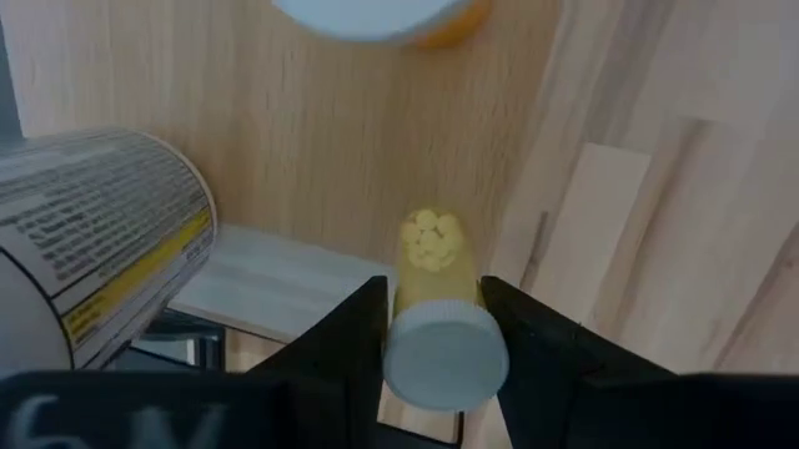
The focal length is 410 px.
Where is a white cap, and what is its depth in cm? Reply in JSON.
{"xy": [445, 361], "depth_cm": 8.0}
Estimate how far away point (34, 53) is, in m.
0.139
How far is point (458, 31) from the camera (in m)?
0.108
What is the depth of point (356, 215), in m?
0.139
